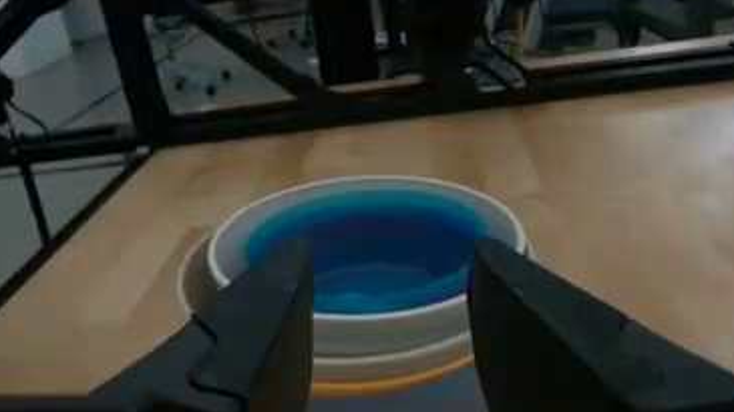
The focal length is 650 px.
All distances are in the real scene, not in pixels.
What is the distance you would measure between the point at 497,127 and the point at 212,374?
654 mm

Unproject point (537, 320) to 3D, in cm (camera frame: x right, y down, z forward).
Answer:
(1.9, 1.3, 7.7)

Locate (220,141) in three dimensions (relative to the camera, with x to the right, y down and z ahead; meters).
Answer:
(-0.180, -0.079, 0.783)

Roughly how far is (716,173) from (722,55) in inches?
12.07

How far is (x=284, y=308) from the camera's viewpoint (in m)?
0.080

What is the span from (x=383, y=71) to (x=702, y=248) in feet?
2.112

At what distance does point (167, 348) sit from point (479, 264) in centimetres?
4.8

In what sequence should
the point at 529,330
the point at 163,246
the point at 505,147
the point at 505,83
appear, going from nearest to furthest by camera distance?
the point at 529,330 → the point at 163,246 → the point at 505,147 → the point at 505,83

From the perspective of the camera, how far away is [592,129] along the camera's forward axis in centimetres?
65.1

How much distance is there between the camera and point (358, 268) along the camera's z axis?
377 millimetres

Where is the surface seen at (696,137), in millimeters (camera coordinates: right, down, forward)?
(290, -61, 594)

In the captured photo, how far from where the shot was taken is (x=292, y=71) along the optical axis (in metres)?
0.749

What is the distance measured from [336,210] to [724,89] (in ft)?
1.726

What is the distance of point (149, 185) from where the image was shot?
0.673m

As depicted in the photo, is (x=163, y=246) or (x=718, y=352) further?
(x=163, y=246)

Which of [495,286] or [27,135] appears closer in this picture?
[495,286]

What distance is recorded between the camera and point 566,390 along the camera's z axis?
7.0 centimetres

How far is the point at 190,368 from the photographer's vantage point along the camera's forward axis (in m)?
0.065

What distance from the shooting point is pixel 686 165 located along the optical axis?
1.790 feet

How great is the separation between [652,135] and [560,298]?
0.586m

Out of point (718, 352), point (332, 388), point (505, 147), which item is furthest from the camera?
point (505, 147)

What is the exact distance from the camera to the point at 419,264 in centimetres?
36.7

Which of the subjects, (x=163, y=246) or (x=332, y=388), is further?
(x=163, y=246)
